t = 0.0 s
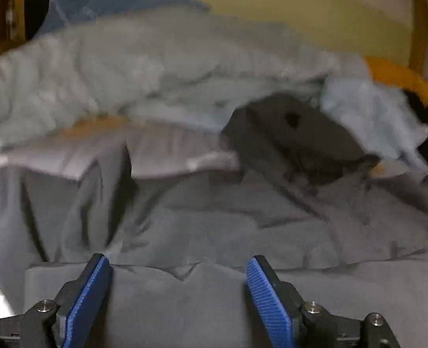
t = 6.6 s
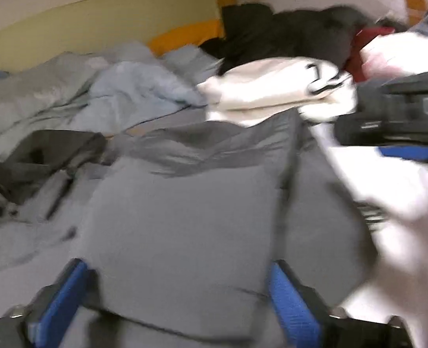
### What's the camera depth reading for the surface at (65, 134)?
43.6 centimetres

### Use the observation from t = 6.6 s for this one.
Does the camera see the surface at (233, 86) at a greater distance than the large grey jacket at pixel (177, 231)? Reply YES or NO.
YES

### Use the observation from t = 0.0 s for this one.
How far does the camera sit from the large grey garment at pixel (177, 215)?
24.5 centimetres

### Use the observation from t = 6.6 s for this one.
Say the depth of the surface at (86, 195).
23.7 centimetres

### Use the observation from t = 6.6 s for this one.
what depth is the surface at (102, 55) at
70.8 centimetres

